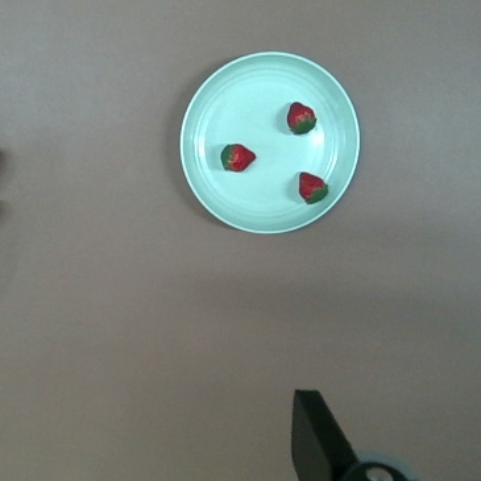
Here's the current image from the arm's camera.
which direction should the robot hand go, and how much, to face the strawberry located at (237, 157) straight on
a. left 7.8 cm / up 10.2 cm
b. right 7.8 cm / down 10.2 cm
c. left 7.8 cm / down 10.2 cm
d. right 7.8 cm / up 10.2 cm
d
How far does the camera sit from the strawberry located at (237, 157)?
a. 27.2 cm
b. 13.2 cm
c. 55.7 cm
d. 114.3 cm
c
